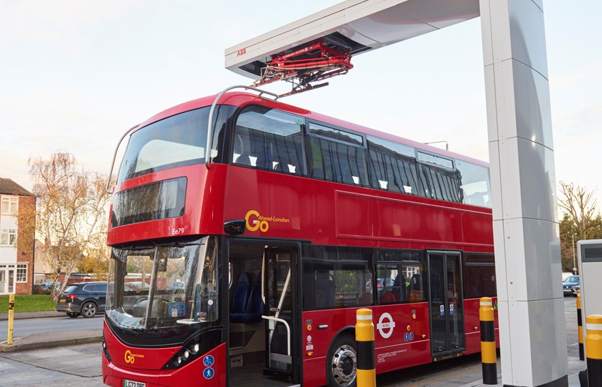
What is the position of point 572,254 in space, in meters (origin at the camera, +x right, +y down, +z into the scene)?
(24.62, 5.50, 50.33)

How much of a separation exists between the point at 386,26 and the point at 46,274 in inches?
2603

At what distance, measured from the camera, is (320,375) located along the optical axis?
26.7ft

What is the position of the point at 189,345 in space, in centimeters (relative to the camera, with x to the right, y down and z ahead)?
(-134, 181, 685)

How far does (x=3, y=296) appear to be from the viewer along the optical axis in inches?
1902

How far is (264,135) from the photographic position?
8010 mm

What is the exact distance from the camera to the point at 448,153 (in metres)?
12.1

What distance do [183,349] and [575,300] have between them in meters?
32.2

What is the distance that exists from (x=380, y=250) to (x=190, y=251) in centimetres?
358

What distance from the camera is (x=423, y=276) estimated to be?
1037 cm

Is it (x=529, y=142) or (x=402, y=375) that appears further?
(x=402, y=375)

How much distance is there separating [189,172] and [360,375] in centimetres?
325

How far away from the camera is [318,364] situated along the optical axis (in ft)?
26.7

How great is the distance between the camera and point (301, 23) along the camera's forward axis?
858 centimetres

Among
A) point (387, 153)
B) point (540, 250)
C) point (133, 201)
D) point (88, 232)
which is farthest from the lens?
point (88, 232)

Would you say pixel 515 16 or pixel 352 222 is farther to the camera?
pixel 352 222

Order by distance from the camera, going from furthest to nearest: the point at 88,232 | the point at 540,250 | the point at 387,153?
the point at 88,232 → the point at 387,153 → the point at 540,250

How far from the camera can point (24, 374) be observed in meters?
11.5

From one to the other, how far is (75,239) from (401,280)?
105 ft

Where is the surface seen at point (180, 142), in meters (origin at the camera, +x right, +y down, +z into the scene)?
(-1.62, -0.68, 7.74)

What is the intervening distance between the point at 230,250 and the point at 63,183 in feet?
105

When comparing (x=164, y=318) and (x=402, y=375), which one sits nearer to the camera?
(x=164, y=318)

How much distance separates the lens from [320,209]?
8.50 meters
